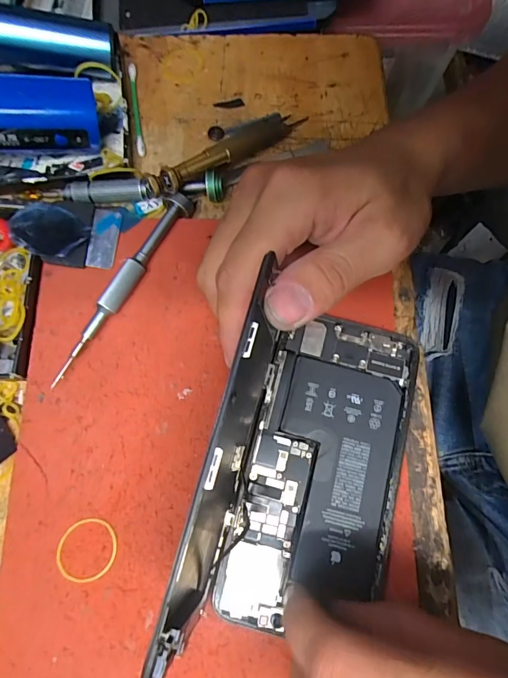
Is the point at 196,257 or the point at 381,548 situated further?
the point at 196,257

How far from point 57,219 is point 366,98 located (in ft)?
0.70

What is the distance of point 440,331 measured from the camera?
1.331 feet

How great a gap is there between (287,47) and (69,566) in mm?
344

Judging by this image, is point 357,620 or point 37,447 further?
point 37,447

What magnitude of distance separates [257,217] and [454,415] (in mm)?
307

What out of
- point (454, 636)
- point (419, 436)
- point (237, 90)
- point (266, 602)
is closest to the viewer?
point (454, 636)

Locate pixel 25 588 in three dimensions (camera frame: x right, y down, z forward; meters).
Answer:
(-0.110, 0.120, 0.199)

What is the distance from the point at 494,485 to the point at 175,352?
0.987 ft

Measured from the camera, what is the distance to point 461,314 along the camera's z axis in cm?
39.7

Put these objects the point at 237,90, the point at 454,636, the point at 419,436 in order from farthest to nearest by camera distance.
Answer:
the point at 237,90 > the point at 419,436 > the point at 454,636

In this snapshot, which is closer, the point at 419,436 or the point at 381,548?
the point at 381,548

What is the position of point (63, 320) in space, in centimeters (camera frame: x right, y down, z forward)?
(-10.8, -1.1, 23.1)

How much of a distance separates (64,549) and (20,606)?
3.1cm

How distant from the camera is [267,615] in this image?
7.53 inches

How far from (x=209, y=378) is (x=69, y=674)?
15.0 cm

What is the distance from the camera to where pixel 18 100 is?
8.59 inches

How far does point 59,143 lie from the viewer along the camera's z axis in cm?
23.5

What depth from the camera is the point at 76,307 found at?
23.2cm

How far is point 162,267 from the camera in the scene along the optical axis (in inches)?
9.40

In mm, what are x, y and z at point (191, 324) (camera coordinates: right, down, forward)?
(-36, -8, 231)

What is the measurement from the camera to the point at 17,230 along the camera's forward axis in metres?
0.23

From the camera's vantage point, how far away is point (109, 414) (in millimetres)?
219
